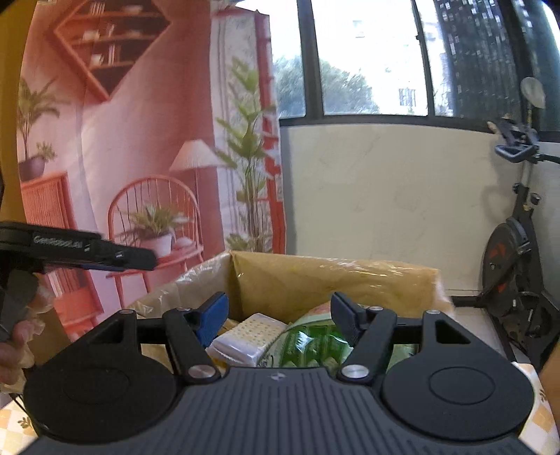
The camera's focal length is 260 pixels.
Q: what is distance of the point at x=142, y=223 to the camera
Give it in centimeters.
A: It's 94.0 centimeters away.
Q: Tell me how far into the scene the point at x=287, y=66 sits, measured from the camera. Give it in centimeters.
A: It's about 148.1 centimeters away.
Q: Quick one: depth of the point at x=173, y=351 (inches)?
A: 2.5 inches, roughly.
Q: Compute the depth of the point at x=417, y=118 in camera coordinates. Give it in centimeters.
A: 126.0 centimeters, roughly.
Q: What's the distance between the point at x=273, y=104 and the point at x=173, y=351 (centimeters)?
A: Just about 137.5 centimeters.
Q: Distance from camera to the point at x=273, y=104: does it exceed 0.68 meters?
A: yes
